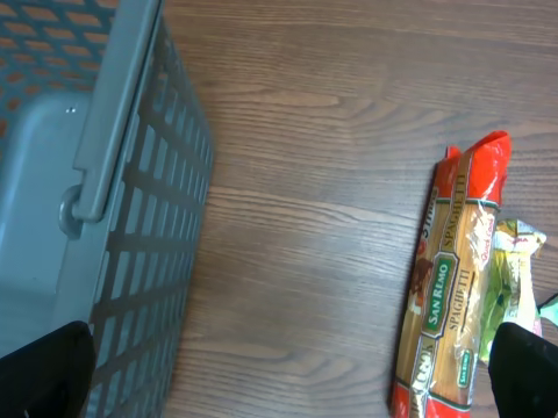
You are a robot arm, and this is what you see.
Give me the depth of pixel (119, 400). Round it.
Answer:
Approximately 24 cm
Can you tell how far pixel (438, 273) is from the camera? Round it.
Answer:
Approximately 35 cm
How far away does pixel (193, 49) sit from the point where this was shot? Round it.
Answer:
Approximately 46 cm
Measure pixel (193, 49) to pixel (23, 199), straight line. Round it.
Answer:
Approximately 26 cm
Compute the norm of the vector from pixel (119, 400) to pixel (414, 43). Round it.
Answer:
Approximately 45 cm
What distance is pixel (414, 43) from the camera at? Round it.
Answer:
Approximately 43 cm
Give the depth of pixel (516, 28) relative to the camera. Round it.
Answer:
Approximately 42 cm
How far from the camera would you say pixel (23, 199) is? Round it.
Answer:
Approximately 43 cm
